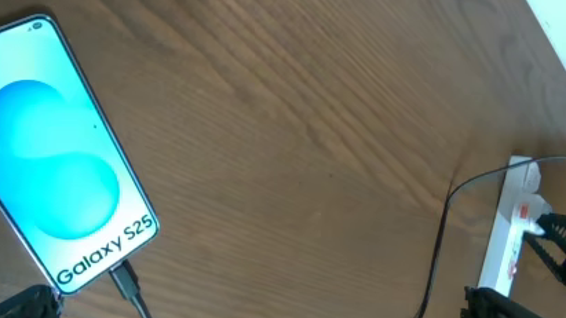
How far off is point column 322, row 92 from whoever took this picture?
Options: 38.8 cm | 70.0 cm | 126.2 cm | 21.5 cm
38.8 cm

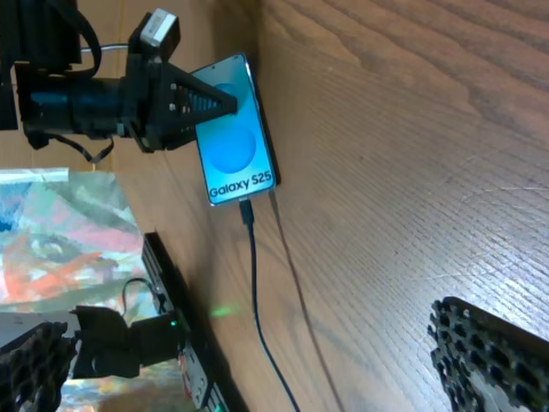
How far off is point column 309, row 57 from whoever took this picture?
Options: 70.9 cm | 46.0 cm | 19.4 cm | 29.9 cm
29.9 cm

